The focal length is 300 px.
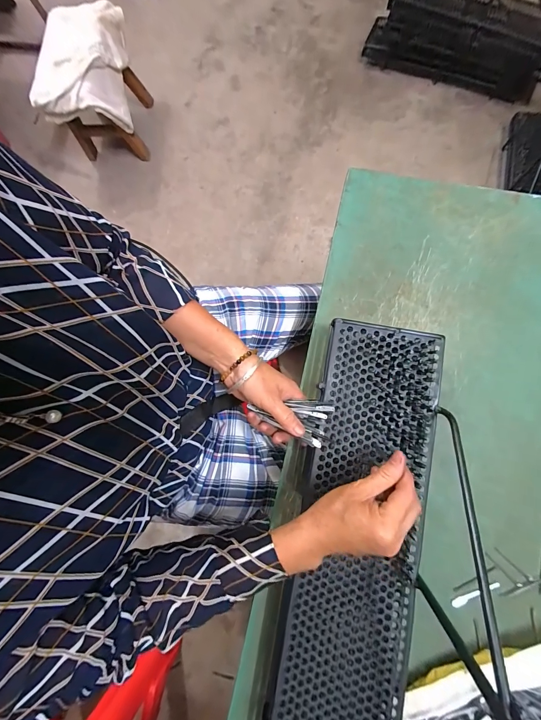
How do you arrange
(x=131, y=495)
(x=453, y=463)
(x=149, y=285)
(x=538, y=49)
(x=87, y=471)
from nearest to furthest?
1. (x=87, y=471)
2. (x=131, y=495)
3. (x=149, y=285)
4. (x=453, y=463)
5. (x=538, y=49)

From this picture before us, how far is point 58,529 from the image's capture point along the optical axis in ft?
0.760

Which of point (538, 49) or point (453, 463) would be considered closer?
point (453, 463)

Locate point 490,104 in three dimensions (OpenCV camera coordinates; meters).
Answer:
(0.859, -0.998, 1.122)

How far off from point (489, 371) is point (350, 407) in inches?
9.31

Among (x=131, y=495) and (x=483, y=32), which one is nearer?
(x=131, y=495)

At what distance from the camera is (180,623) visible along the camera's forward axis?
0.291 meters

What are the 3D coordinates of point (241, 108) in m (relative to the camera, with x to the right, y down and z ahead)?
(-0.126, -1.115, 1.308)

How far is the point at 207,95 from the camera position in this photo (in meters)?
1.310

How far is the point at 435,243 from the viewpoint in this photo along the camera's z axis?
462 millimetres

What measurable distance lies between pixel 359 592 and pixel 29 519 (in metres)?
0.454

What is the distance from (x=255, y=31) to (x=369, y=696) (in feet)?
7.205

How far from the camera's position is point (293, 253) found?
110.6cm

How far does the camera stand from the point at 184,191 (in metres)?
1.259

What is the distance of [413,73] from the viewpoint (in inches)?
46.22

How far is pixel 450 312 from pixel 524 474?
25.9cm

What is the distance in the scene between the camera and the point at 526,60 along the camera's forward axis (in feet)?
3.167

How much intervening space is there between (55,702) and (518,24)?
181.5 centimetres

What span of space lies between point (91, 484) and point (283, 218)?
44.65 inches

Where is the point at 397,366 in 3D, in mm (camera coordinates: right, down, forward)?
(164, 7, 377)

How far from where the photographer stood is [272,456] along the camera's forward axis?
1.728 ft

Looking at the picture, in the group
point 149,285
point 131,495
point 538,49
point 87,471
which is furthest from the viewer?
point 538,49
